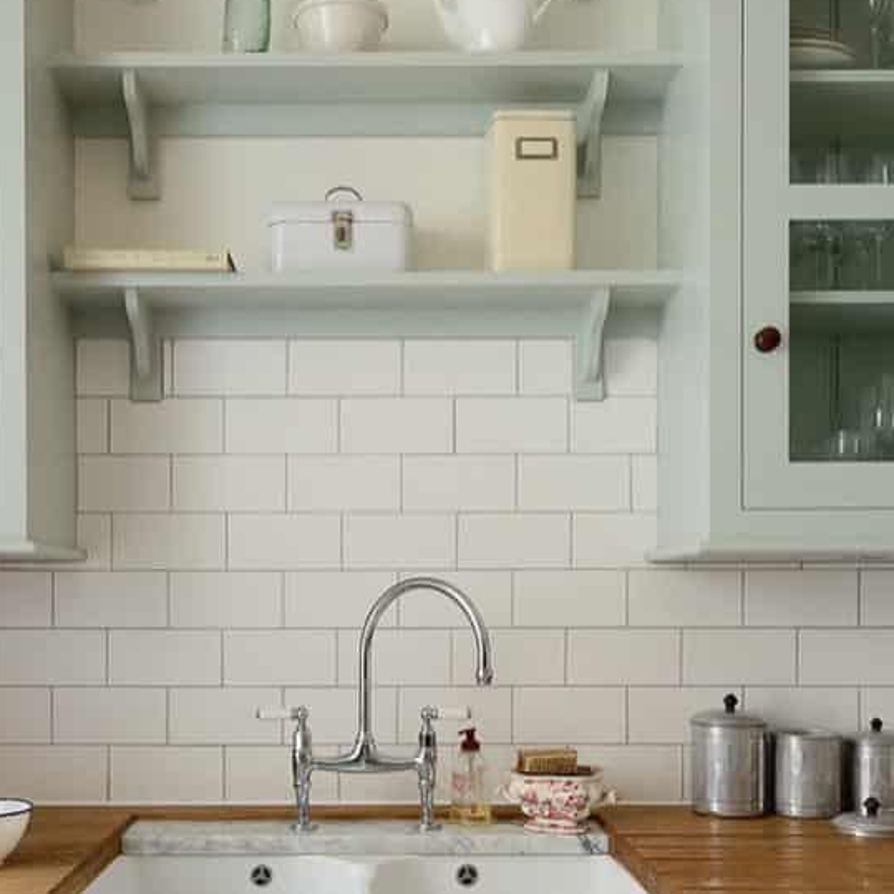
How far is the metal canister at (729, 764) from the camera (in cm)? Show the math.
Opposite edges: (729, 693), (729, 819)
Real span ≈ 18.8 cm
Apparent span = 819 - 693 = 126 px
Focal length ≈ 1580 px
Distance = focal length · real span / apparent span = 1580 · 18.8 / 126 = 235.7 cm
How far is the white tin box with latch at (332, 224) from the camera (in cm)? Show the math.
Opposite edges: (269, 228), (411, 230)
Real span ≈ 21.1 cm
Apparent span = √((411 - 269)² + (230 - 228)²) = 142 px
Distance = focal length · real span / apparent span = 1580 · 21.1 / 142 = 234.8 cm
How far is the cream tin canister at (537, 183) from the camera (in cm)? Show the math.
Opposite edges: (532, 110), (531, 274)
Real span ≈ 24.5 cm
Apparent span = √((532 - 531)² + (274 - 110)²) = 164 px
Distance = focal length · real span / apparent span = 1580 · 24.5 / 164 = 236.0 cm
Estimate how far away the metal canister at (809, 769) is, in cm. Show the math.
Opposite edges: (809, 729), (809, 820)
Real span ≈ 13.6 cm
Apparent span = 820 - 729 = 91 px
Distance = focal length · real span / apparent span = 1580 · 13.6 / 91 = 236.1 cm
